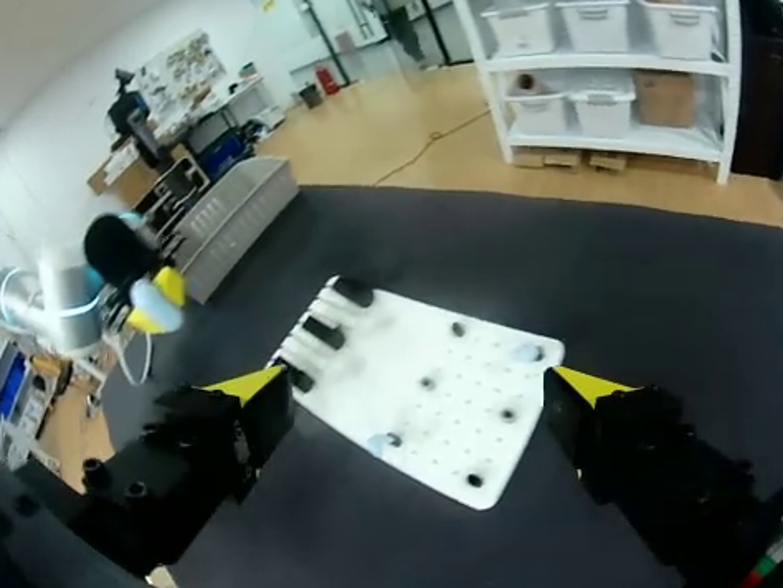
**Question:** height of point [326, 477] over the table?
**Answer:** 0.0 cm

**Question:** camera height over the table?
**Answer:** 29.1 cm

